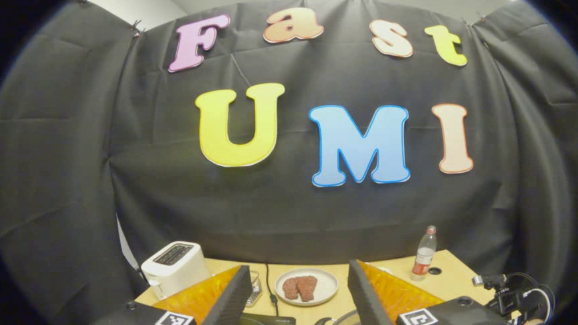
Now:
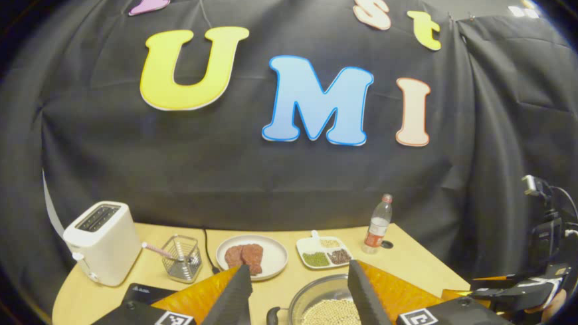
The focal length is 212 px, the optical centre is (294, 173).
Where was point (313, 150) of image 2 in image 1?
[360, 191]
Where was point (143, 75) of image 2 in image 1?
[201, 135]
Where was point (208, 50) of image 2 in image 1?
[253, 109]
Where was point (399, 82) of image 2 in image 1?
[434, 110]
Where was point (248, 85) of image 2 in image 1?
[294, 138]
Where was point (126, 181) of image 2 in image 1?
[196, 225]
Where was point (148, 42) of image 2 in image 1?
[197, 102]
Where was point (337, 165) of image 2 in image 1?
[385, 202]
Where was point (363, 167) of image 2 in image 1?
[410, 200]
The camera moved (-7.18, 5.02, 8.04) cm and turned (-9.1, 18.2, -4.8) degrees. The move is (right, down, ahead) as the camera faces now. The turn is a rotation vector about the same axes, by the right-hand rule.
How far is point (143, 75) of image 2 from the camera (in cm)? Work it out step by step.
Same point in image 1: (201, 135)
Lens distortion: too large to triangulate
Depth ≈ 52.1 cm
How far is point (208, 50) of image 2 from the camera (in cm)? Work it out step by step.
Same point in image 1: (253, 109)
Lens distortion: too large to triangulate
Depth ≈ 57.0 cm
